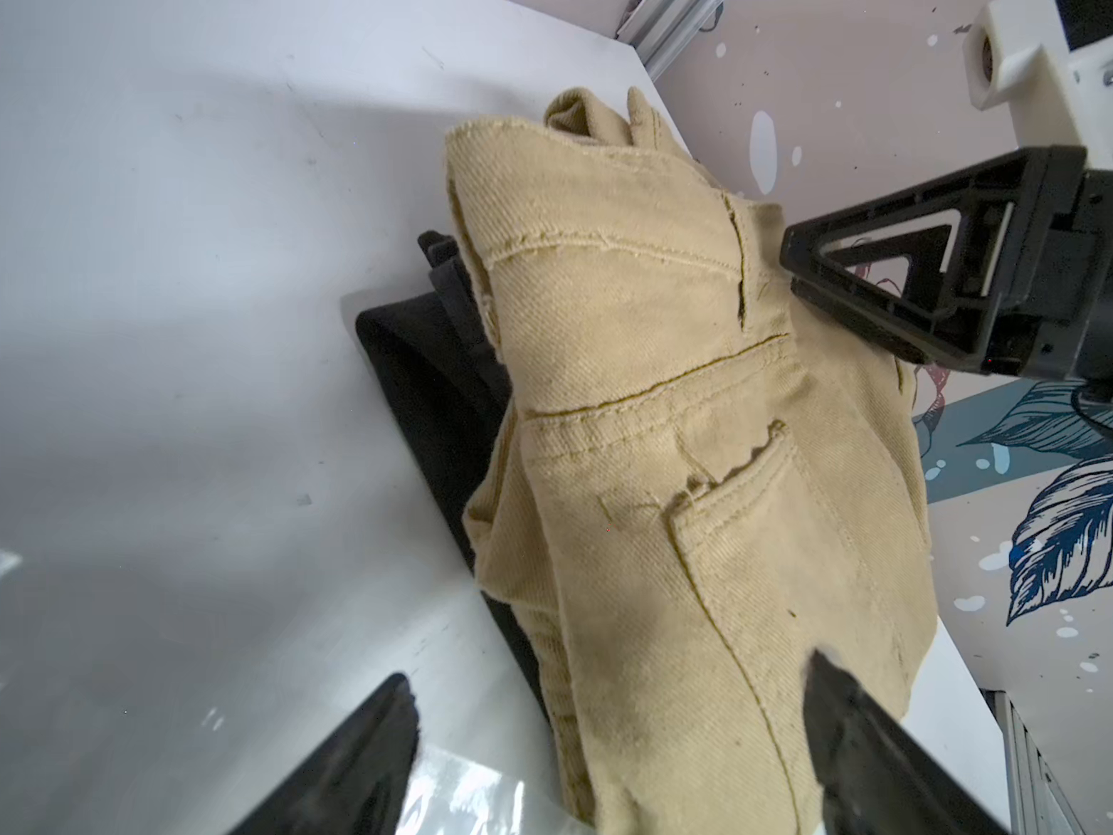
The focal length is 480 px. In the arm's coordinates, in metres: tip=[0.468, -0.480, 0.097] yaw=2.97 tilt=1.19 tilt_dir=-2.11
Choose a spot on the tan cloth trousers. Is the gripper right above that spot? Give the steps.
Tan cloth trousers: pixel (698, 523)
Where the gripper would land: (445, 708)
Gap right in the picture ≈ 0.026 m
Gap up in the picture ≈ 0.037 m
Picture right, in the arm's axes = (cos(yaw), sin(yaw)) = (cos(2.97), sin(2.97)) = (-0.985, 0.171)
Picture up, in the arm's axes = (-sin(yaw), cos(yaw)) = (-0.171, -0.985)
Move = gap right · picture right + gap up · picture up = 0.026 · (-0.985, 0.171) + 0.037 · (-0.171, -0.985) = (-0.032, -0.032) m
New position = tip + move = (0.468, -0.480) + (-0.032, -0.032) = (0.436, -0.512) m
Distance to move = √((-0.032)² + (-0.032)²) = 0.045 m
Lined up (within 0.02 m)? 0.045 ≥ 0.02, so no
